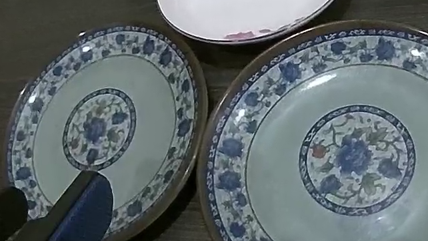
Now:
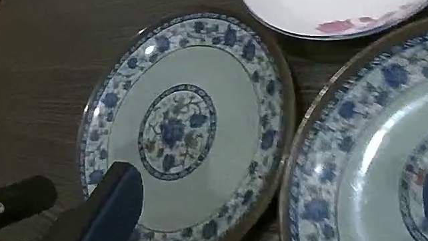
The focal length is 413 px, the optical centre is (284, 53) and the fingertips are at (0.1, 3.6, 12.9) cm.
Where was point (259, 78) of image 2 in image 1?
[174, 79]
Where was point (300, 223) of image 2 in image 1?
[216, 192]
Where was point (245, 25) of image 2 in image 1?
[163, 35]
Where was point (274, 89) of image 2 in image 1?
[188, 86]
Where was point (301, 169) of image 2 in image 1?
[215, 147]
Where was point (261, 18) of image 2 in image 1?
[179, 28]
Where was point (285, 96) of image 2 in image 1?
[199, 91]
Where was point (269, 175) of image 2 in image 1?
[186, 156]
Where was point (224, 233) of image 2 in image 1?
[148, 208]
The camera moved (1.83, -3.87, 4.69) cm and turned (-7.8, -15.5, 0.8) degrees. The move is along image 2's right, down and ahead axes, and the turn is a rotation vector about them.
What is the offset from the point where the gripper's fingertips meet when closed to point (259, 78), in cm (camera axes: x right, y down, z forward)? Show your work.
In image 1: (174, 79)
Lens distortion: small
Without the rotation = (174, 79) rotated by (7.8, 15.5, -0.8) degrees = (288, 23)
Shift in y = 23 - 78 = -55 px
Pixels from centre = 23 - 53 = -30 px
Depth = (focal length · move down - pixels from centre · move ahead) / shift = (413 · (-3.87) - (-30) · 4.69) / (-55) = (-1598.31 - (-140.7)) / (-55) = -1457.61 / (-55) = 26.5 cm
Right of the camera = (x - centre x) · depth / focal length = (259 - 284) · 26.5 / 413 = -1.6 cm
Down from the camera = (y - centre y) · depth / focal length = (78 - 53) · 26.5 / 413 = 1.6 cm
From the fingertips = (right, down, depth) - fingertips = (-1.6, 1.6, 26.5) - (0.1, 3.6, 12.9) = (-1.7, -2.0, 13.6) cm
Between the fingers? no
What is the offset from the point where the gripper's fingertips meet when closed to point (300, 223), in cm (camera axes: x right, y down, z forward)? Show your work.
In image 1: (216, 192)
Lens distortion: large, but it mostly cancels out here
Without the rotation = (216, 192) rotated by (7.8, 15.5, -0.8) degrees = (331, 131)
Shift in y = 131 - 223 = -92 px
Pixels from centre = 131 - 53 = 78 px
Depth = (focal length · move down - pixels from centre · move ahead) / shift = (413 · (-3.87) - 78 · 4.69) / (-92) = (-1598.31 - 365.82) / (-92) = -1964.13 / (-92) = 21.3 cm
Right of the camera ≈ 0.9 cm
Down from the camera ≈ 9.4 cm
From the fingertips = (right, down, depth) - fingertips = (0.9, 9.4, 21.3) - (0.1, 3.6, 12.9) = (0.8, 5.8, 8.4) cm
Between the fingers? no
